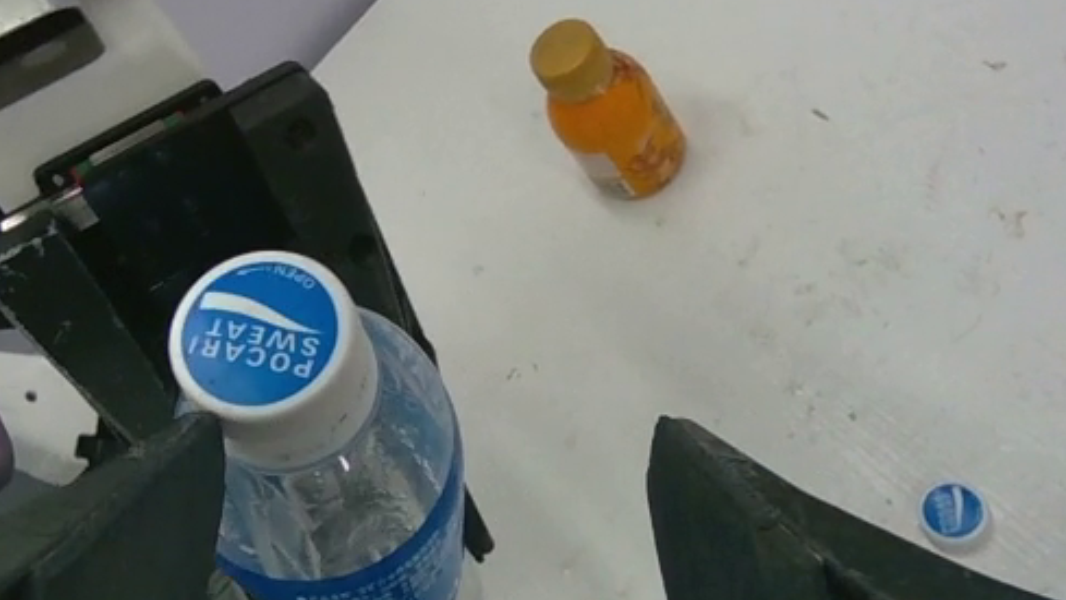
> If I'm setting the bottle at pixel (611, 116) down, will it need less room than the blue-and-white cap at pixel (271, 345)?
No
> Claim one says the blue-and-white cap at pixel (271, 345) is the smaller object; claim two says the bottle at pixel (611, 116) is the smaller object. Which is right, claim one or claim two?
Claim one
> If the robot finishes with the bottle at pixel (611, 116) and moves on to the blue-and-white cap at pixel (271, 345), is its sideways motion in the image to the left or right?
Left
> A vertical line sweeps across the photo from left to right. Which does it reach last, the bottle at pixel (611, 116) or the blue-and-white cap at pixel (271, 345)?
The bottle
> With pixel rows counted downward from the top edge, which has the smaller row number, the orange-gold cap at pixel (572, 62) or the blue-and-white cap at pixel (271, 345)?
The orange-gold cap
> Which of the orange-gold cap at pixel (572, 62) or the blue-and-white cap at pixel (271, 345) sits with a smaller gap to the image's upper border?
The orange-gold cap
